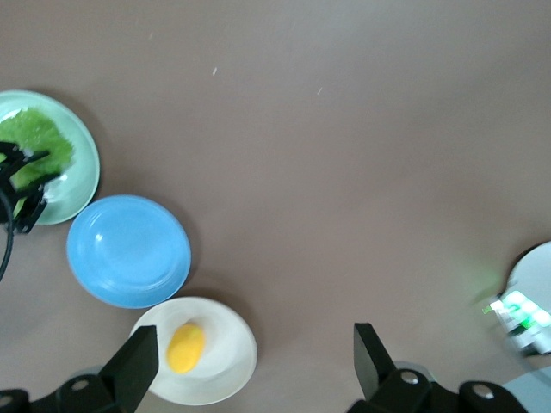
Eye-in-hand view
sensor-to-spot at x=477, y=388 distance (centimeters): 9.6
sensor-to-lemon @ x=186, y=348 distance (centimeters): 53.9
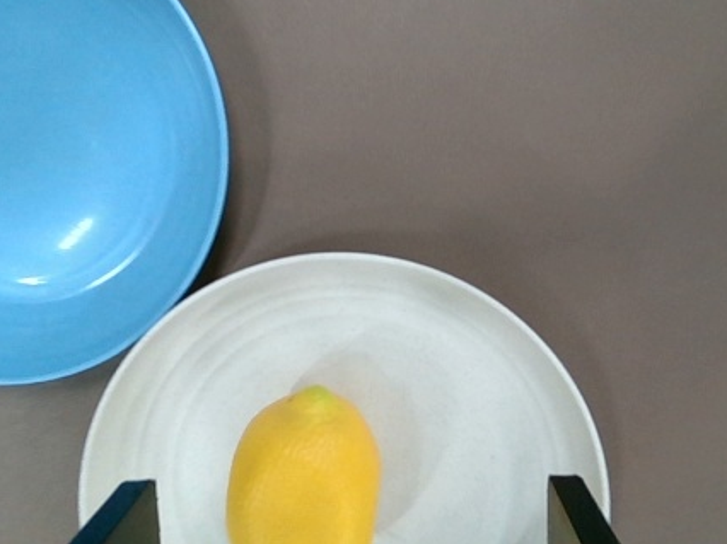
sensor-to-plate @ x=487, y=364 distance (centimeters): 29.1
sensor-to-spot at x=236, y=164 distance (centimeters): 29.2
